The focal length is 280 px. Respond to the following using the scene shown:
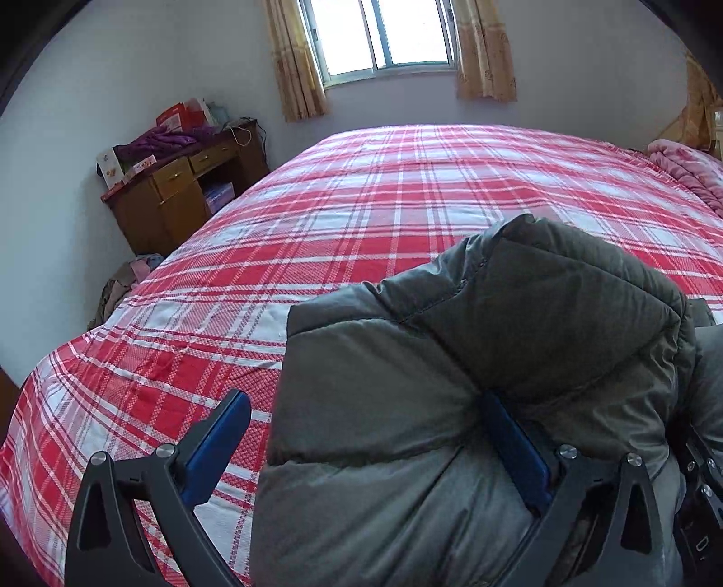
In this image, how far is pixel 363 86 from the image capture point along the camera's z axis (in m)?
1.420

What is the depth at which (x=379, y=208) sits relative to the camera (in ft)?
1.102

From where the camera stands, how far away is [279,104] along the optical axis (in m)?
1.558

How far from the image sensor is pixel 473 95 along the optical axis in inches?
49.42

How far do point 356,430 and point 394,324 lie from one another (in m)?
0.042

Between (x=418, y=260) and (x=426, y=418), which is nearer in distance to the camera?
(x=426, y=418)

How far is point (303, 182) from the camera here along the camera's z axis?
19.27 inches

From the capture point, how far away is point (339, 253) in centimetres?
27.4

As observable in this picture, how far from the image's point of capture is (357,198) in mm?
371

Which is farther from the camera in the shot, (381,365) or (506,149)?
(506,149)

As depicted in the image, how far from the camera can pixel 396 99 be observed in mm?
1451

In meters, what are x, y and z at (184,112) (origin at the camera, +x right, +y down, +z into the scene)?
(-1.268, -1.412, 1.258)

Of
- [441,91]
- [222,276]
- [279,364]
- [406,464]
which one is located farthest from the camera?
[441,91]

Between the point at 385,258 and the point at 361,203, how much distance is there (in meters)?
0.140

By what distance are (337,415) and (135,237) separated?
186.4 cm

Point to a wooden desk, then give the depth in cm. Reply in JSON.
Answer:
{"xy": [180, 193], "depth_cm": 115.6}

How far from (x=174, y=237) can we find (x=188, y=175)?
364 mm

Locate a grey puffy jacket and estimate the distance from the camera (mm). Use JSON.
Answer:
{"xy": [452, 361], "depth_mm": 104}

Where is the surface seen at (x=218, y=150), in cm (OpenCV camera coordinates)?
(-93.0, -103.7, 137.4)
